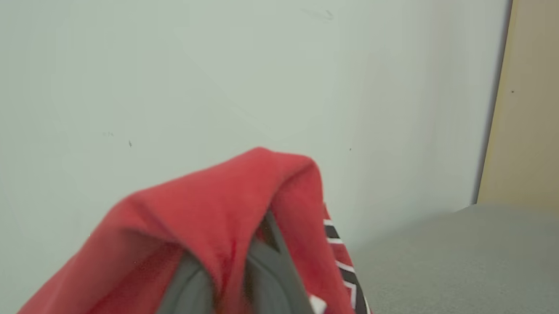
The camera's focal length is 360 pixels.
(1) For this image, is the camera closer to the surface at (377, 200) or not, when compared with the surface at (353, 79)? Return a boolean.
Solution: False
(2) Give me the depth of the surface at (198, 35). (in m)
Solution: ~0.589 m
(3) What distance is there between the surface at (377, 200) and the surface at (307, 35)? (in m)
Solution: ~0.524 m
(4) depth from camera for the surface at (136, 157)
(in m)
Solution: ~0.537 m
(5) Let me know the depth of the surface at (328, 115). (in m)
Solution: ~0.856 m
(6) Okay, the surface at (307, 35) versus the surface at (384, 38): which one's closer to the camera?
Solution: The surface at (307, 35)
